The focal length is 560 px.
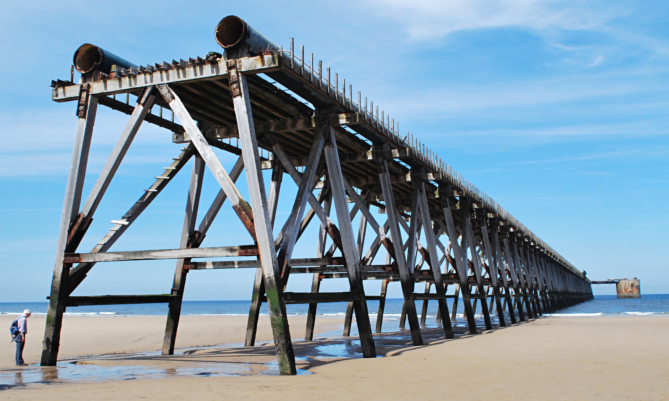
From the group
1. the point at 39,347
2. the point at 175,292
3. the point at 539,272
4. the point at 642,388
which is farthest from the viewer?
the point at 539,272

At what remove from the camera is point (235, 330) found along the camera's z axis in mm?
23467

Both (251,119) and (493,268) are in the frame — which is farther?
(493,268)

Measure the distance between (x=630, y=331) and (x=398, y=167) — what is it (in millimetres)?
9598

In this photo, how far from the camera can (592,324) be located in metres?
22.7

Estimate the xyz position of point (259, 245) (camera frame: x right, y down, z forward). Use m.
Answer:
(-1.21, 0.72, 8.88)

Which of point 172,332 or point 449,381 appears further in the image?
point 172,332

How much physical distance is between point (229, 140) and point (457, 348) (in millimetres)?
7209

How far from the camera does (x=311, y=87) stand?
409 inches

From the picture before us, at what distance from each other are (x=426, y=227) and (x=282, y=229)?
7361mm

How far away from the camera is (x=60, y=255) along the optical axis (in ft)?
34.6

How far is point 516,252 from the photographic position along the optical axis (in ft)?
100

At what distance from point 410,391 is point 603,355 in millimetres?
6227

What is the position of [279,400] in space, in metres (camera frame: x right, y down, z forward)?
(-0.61, 2.22, 6.11)

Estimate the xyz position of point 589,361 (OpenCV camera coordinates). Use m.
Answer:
(4.61, 2.91, 10.02)

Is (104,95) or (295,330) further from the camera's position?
(295,330)

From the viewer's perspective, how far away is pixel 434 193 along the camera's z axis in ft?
64.3

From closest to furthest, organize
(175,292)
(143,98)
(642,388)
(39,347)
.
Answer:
(642,388) < (143,98) < (175,292) < (39,347)

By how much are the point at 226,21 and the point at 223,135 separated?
3.56m

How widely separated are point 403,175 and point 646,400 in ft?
37.3

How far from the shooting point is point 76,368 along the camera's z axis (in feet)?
33.2

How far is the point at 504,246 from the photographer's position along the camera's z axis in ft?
96.0

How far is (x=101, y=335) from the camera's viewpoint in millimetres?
20061
